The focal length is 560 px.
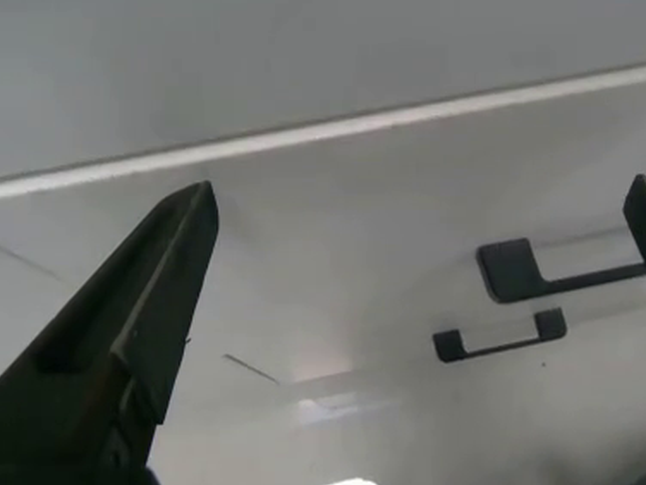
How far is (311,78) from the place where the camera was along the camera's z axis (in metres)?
0.138

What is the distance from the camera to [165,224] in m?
0.115

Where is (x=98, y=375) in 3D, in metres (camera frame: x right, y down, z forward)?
(-0.031, 0.018, 0.082)

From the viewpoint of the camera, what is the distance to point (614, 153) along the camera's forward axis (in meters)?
0.187

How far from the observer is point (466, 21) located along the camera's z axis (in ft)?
0.416

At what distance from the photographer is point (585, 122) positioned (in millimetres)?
167

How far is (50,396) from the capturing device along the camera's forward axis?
7.9cm

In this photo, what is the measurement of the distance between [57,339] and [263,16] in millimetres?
73

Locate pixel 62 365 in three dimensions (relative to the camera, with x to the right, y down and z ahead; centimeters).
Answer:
(-3.8, 1.8, 8.6)

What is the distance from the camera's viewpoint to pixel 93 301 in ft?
0.309

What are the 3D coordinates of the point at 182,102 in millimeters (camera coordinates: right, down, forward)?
(-34, -35, 141)

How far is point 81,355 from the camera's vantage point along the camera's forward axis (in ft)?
0.288

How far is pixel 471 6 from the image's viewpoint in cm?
12.2
